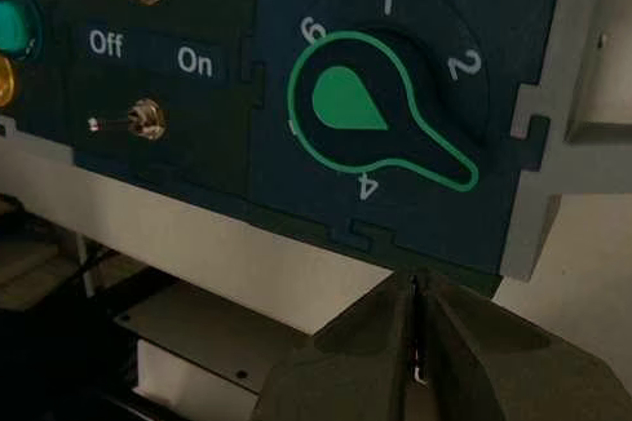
Q1. Judging by the image, how wide do you think the knob at pixel (370, 122) is? Measure in mm. Number only.
A1. 50

Q2. What depth does the camera see the knob at pixel (370, 122) at? Measure in mm. Number only.
A2. 160

